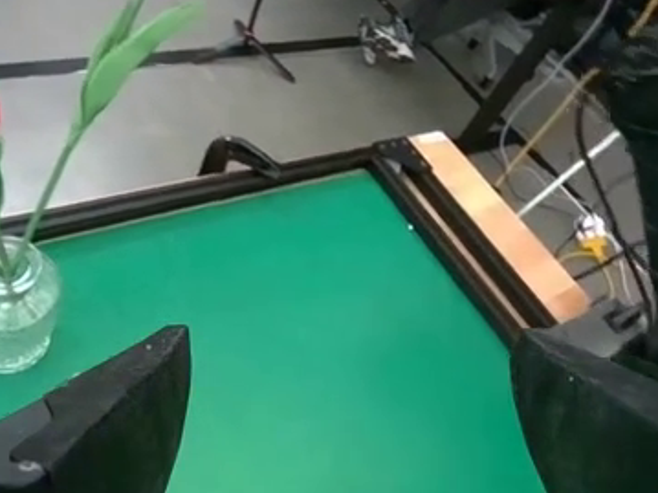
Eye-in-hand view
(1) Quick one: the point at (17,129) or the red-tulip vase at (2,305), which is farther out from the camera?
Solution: The farther one is the point at (17,129).
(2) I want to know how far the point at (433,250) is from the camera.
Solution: Around 70.0cm.
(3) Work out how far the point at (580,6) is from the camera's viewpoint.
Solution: Maybe 192.9cm.
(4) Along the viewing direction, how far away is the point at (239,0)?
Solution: Roughly 251.6cm from the viewpoint.
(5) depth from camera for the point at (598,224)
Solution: It's 236.1cm away.
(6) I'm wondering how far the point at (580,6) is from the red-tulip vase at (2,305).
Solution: I get 201.0cm.
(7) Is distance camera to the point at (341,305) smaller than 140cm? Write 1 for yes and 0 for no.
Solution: 1
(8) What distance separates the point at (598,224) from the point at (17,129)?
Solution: ~206.7cm
